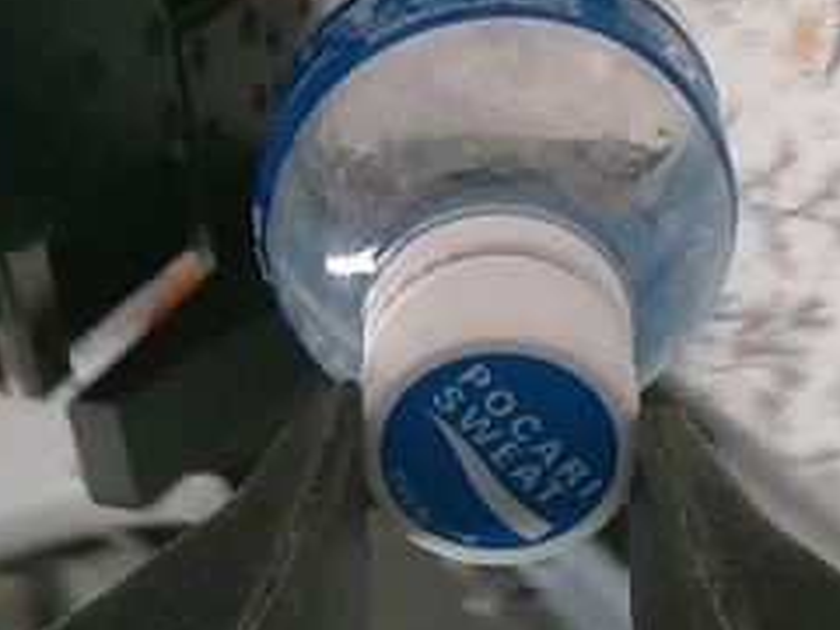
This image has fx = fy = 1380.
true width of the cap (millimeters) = 27
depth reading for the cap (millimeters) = 135
